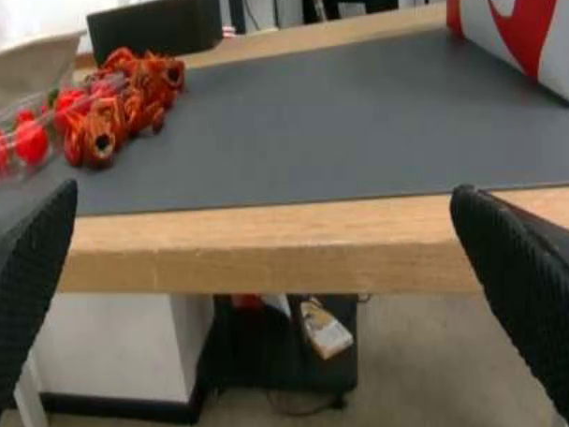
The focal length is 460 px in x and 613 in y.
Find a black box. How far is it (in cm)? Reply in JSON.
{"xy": [151, 23], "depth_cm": 80.7}
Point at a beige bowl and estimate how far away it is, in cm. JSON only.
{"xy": [17, 70], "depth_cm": 60.9}
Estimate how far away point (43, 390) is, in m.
1.348
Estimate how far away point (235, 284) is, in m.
0.233
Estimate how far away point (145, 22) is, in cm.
80.8
